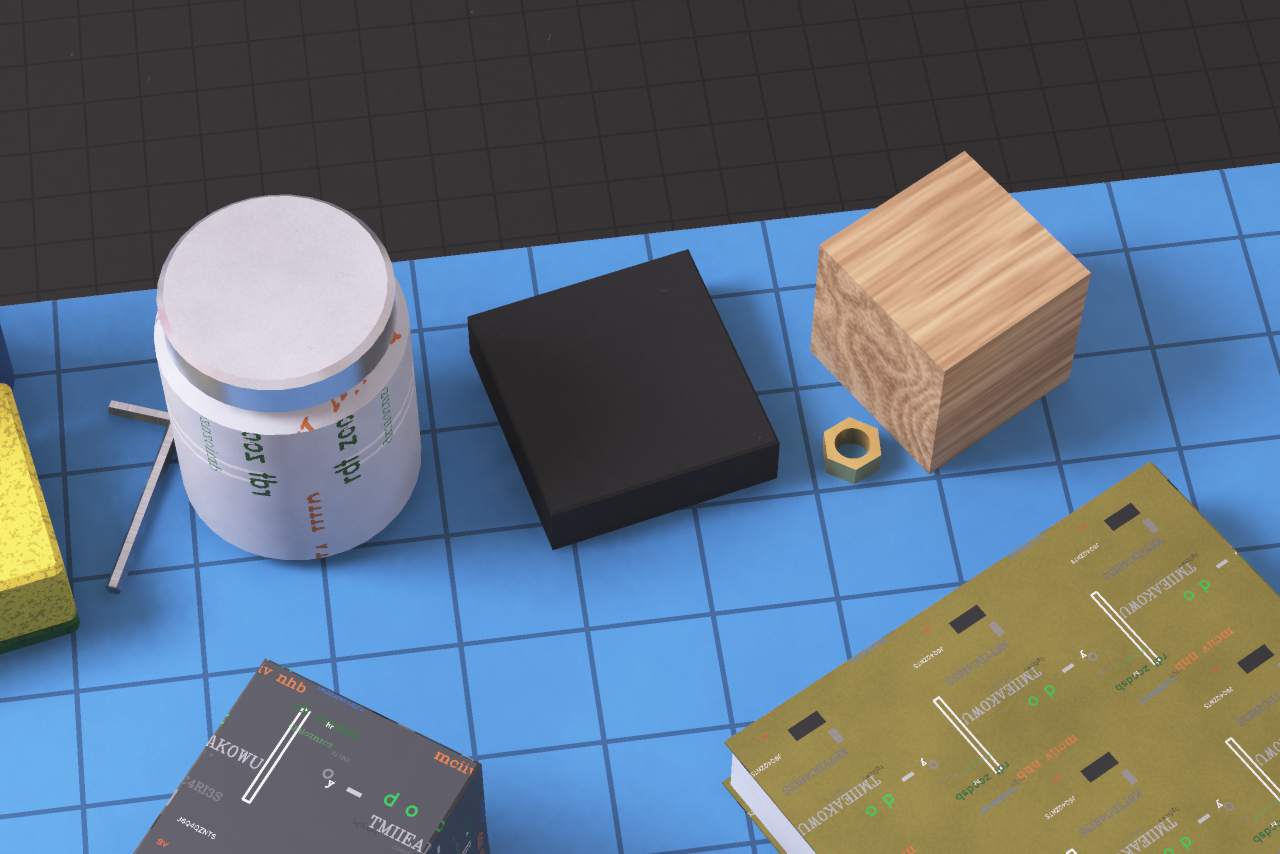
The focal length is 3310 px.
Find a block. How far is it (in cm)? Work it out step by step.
Position in the image: (947, 311)
Edge pixels: (855, 397), (1037, 221)
Apparent size = sqrt((1037 - 855)**2 + (397 - 221)**2) = 253 px
Actual size ~ 7.8 cm
Depth = focal length * actual size / apparent size = 3310 * 7.8 / 253 = 102.0 cm
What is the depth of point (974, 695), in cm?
91.5
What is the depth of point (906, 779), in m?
0.90
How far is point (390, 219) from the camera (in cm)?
205.4
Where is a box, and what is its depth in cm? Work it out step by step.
Position in the image: (622, 398)
Edge pixels: (504, 435), (739, 359)
Apparent size = sqrt((739 - 504)**2 + (435 - 359)**2) = 247 px
Actual size ~ 7.3 cm
Depth = focal length * actual size / apparent size = 3310 * 7.3 / 247 = 97.8 cm
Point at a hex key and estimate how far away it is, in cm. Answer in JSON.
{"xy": [147, 492], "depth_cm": 97.4}
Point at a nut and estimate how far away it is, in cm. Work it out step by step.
Position in the image: (853, 436)
Edge pixels: (852, 418), (852, 483)
Apparent size = 483 - 418 = 65 px
Actual size ~ 2.0 cm
Depth = focal length * actual size / apparent size = 3310 * 2.0 / 65 = 101.8 cm
